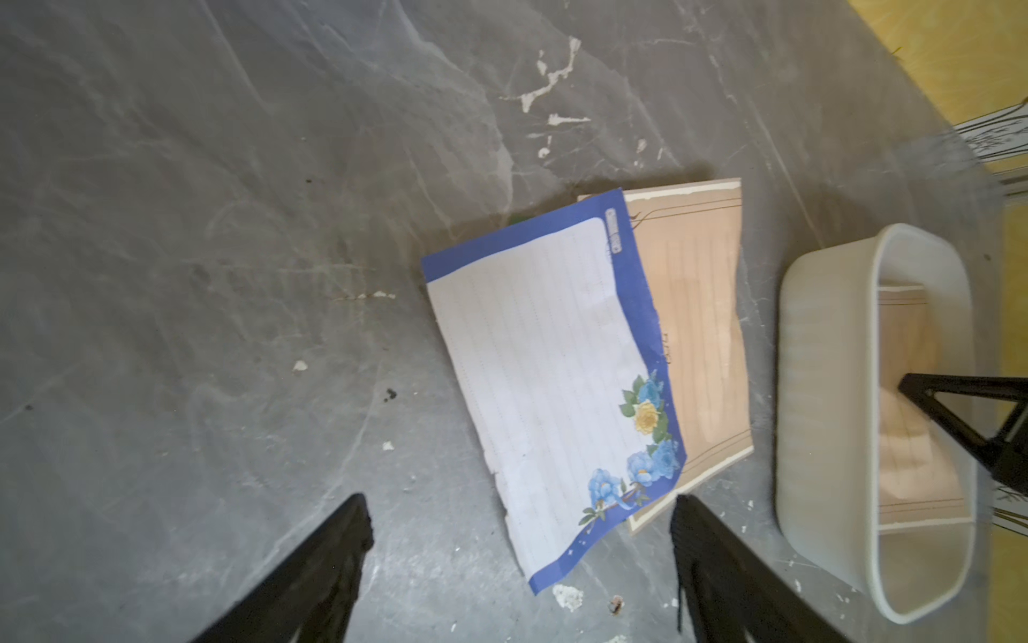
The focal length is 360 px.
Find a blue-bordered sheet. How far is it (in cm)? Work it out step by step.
Pixel: (540, 298)
Endpoints: (518, 223), (618, 522)
Span in the image = √((618 − 518)² + (522 − 223)²) = 315 px
True span ≈ 16.7 cm
Distance from the camera = focal length × true span ÷ span in the image = 360 × 16.7 ÷ 315 = 19.1 cm
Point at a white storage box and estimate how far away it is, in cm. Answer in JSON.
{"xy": [908, 568], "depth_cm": 27.1}
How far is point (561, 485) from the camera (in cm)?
19.0
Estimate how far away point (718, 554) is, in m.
0.071
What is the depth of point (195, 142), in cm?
13.5
